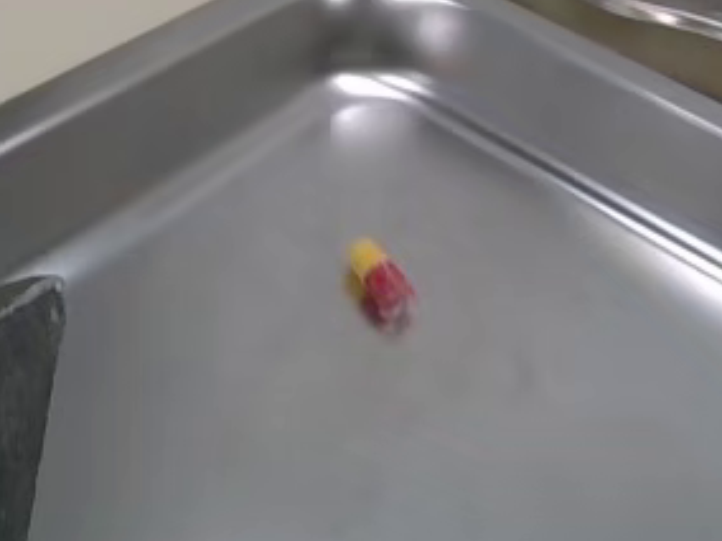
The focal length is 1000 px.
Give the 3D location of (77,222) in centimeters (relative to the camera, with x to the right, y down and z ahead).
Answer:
(-5.9, -1.0, 20.7)

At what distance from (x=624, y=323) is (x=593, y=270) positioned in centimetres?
1.6

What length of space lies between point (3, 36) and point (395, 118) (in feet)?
0.339

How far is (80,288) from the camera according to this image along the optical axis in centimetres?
20.1

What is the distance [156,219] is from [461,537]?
94 millimetres

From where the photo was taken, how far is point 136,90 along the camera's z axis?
213mm

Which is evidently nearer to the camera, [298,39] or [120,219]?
[120,219]

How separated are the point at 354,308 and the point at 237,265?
0.087 feet

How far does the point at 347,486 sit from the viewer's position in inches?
7.11

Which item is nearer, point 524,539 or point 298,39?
point 524,539

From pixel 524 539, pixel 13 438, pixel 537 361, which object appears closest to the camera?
pixel 13 438

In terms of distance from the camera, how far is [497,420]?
0.644 ft

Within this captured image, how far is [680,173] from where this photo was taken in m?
0.241

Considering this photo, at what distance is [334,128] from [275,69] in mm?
21

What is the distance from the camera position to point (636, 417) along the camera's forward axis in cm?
20.2

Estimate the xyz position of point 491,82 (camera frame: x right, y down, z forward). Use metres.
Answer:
(0.034, -0.049, 0.258)

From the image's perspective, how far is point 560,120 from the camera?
25.2 centimetres

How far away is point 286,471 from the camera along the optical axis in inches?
7.11

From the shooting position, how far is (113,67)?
0.701 ft

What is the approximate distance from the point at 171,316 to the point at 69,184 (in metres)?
0.034

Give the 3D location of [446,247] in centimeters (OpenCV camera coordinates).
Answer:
(1.9, -0.5, 22.8)

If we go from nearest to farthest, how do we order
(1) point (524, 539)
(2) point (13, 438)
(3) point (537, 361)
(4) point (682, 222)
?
(2) point (13, 438)
(1) point (524, 539)
(3) point (537, 361)
(4) point (682, 222)
